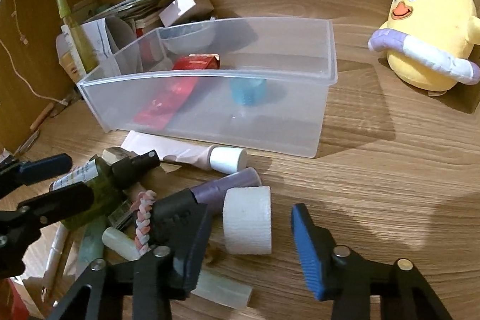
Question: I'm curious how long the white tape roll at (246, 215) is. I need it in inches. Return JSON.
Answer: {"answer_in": 1.4}

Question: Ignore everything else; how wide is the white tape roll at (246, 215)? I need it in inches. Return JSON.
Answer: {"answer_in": 1.0}

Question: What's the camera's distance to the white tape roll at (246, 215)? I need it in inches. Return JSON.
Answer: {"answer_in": 4.2}

